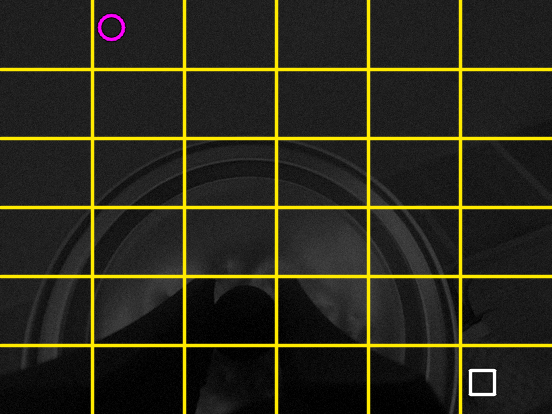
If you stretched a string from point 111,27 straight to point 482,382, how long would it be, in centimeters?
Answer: 39.6
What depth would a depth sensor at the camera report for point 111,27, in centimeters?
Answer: 20.3
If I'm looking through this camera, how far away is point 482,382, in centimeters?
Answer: 29.2
